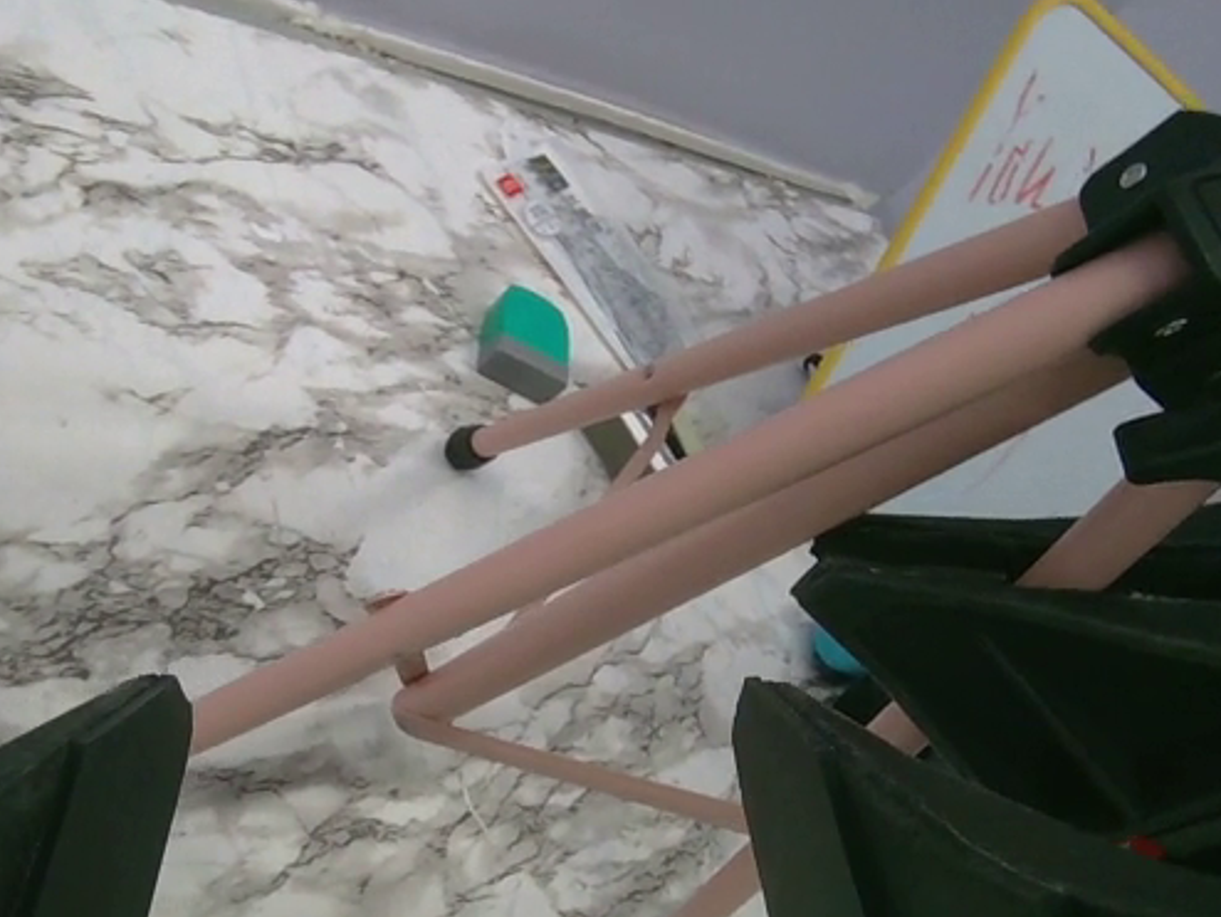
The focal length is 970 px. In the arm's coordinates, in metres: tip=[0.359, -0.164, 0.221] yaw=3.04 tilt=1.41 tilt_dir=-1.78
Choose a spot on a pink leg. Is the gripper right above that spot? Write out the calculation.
Pink leg: at (1024, 334)
Spot straight below the gripper: (116, 910)
Gap right in the image ≈ 0.069 m
Gap up in the image ≈ 0.058 m
Image right, in the arm's axes = (cos(yaw), sin(yaw)) = (cos(3.04), sin(3.04)) = (-0.995, 0.101)
Image up, in the arm's axes = (-sin(yaw), cos(yaw)) = (-0.101, -0.995)
Move = gap right · image right + gap up · image up = 0.069 · (-0.995, 0.101) + 0.058 · (-0.101, -0.995) = (-0.075, -0.051) m
New position = tip + move = (0.359, -0.164) + (-0.075, -0.051) = (0.284, -0.215) m
Length of the move = √((-0.075)² + (-0.051)²) = 0.091 m
Lined up (within 0.02 m)? 0.091 ≥ 0.02, so no
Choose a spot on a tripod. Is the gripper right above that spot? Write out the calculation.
Tripod: at (1145, 278)
Spot straight below the gripper: (116, 910)
Gap right in the image ≈ 0.079 m
Gap up in the image ≈ 0.062 m
Image right, in the arm's axes = (cos(yaw), sin(yaw)) = (cos(3.04), sin(3.04)) = (-0.995, 0.101)
Image up, in the arm's axes = (-sin(yaw), cos(yaw)) = (-0.101, -0.995)
Move = gap right · image right + gap up · image up = 0.079 · (-0.995, 0.101) + 0.062 · (-0.101, -0.995) = (-0.085, -0.054) m
New position = tip + move = (0.359, -0.164) + (-0.085, -0.054) = (0.274, -0.218) m
Length of the move = √((-0.085)² + (-0.054)²) = 0.101 m
Lined up (within 0.02 m)? 0.101 ≥ 0.02, so no
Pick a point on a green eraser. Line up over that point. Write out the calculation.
Green eraser: at (525, 320)
Spot straight below the gripper: (116, 910)
Gap right in the image ≈ 0.137 m
Gap up in the image ≈ 0.291 m
Image right, in the arm's axes = (cos(yaw), sin(yaw)) = (cos(3.04), sin(3.04)) = (-0.995, 0.101)
Image up, in the arm's axes = (-sin(yaw), cos(yaw)) = (-0.101, -0.995)
Move = gap right · image right + gap up · image up = 0.137 · (-0.995, 0.101) + 0.291 · (-0.101, -0.995) = (-0.166, -0.276) m
New position = tip + move = (0.359, -0.164) + (-0.166, -0.276) = (0.193, -0.440) m
Length of the move = √((-0.166)² + (-0.276)²) = 0.322 m
Lined up already (within 0.02 m)? 0.322 ≥ 0.02, so no
